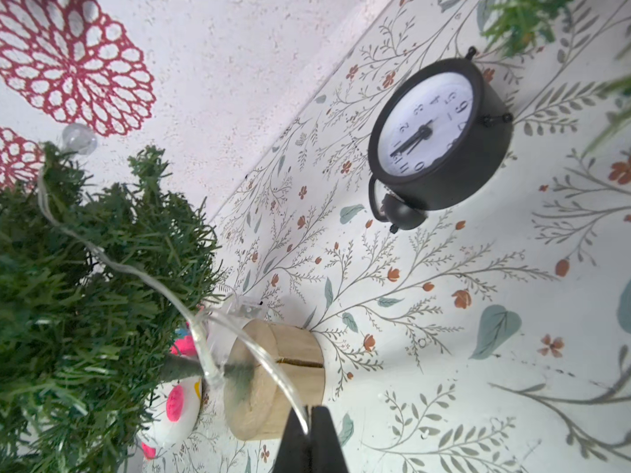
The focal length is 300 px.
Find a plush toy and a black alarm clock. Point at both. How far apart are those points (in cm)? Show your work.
Plush toy: pixel (176, 406), depth ≈ 38.3 cm
Black alarm clock: pixel (442, 129), depth ≈ 20.0 cm
Offset across the image ≈ 36.9 cm
Depth offset = 38.3 - 20.0 = 18.3 cm
Distance = sqrt(offset across the image^2 + depth offset^2) = sqrt(36.9^2 + 18.3^2) = 41.2 cm
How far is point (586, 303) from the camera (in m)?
0.142
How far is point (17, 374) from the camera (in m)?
0.131
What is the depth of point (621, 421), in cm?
12.4
